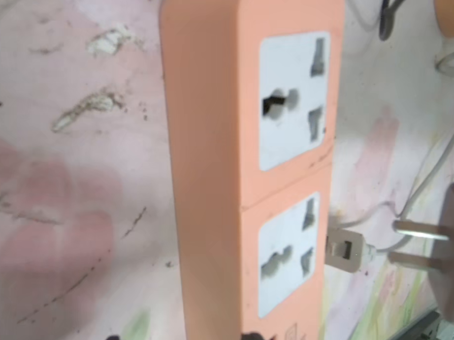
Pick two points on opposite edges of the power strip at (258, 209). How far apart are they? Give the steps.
True size ~ 5.7 cm
Opposite edges: (175, 203), (327, 214)
Apparent size = sqrt((327 - 175)**2 + (214 - 203)**2) = 152 px
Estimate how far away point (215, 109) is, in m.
0.09
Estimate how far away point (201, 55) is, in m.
0.09
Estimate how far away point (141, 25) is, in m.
0.09
